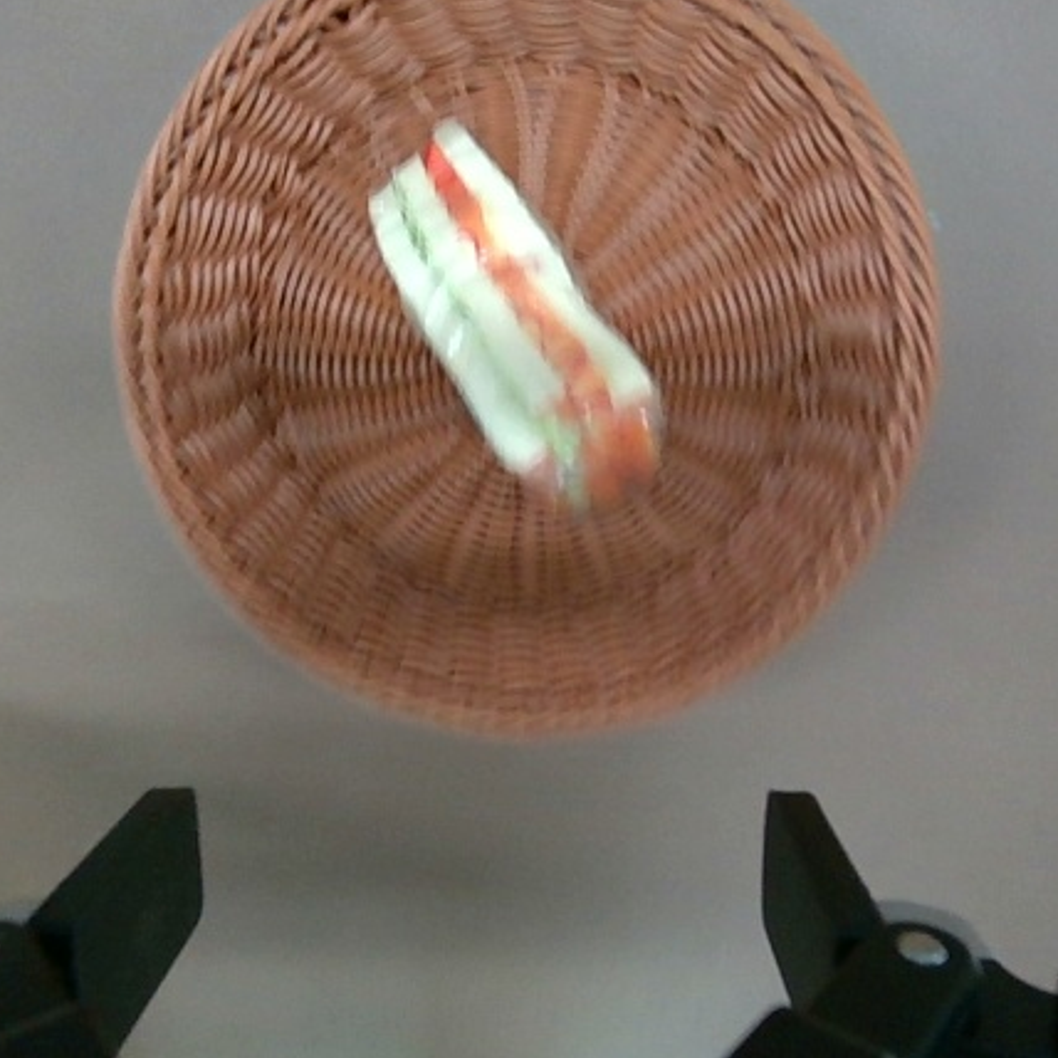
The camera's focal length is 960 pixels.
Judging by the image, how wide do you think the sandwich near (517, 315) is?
0.048 m

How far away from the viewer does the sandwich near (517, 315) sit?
0.288 m

